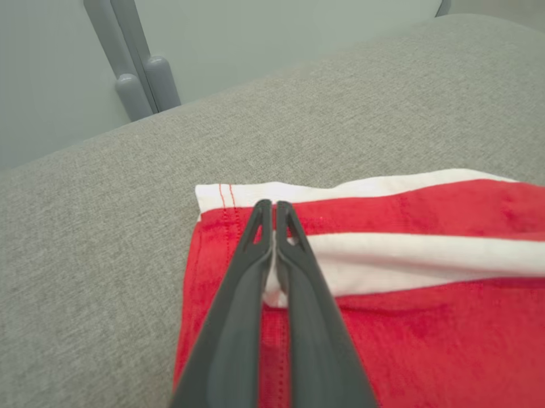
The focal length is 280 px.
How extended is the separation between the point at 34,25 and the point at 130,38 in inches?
4.69

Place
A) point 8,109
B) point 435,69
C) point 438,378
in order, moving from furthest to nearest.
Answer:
1. point 8,109
2. point 435,69
3. point 438,378

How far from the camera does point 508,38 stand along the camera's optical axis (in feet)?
0.942

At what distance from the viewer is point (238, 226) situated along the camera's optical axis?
0.412 ft

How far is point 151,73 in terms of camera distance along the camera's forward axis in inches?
17.15

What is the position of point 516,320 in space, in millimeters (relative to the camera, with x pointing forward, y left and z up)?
(101, -90, -43)

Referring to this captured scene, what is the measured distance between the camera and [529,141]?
179 millimetres

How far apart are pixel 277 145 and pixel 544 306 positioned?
0.141 m

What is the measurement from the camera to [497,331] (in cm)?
9.9

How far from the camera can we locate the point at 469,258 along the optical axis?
10.7 cm

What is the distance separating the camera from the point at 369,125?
181 millimetres

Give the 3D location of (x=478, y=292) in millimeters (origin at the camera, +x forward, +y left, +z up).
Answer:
(106, -78, -34)

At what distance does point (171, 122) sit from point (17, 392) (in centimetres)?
16.0

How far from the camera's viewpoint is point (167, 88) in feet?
1.551

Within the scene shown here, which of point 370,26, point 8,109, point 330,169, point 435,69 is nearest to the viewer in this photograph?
point 330,169

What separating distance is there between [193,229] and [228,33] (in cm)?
47.8

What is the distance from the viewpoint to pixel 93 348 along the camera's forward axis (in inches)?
3.89

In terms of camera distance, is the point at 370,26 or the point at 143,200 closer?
the point at 143,200

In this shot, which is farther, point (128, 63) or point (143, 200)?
point (128, 63)

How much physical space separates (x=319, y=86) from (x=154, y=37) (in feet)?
1.107

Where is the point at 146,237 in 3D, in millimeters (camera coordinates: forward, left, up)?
(127, 58, -15)

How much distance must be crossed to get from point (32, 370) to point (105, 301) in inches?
1.26

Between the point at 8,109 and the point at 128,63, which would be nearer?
the point at 8,109
